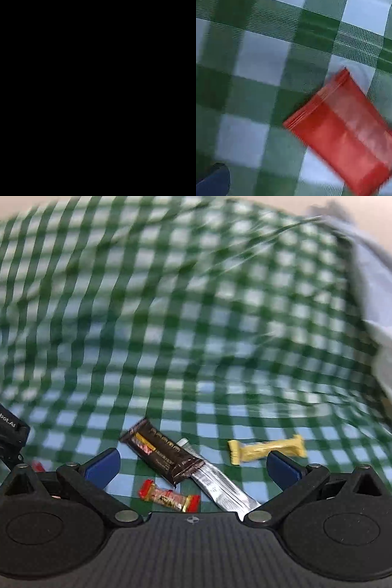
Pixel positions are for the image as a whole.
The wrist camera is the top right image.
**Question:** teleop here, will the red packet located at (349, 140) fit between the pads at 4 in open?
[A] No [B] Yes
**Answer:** B

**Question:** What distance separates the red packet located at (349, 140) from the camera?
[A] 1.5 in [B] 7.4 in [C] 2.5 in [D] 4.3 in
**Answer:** B

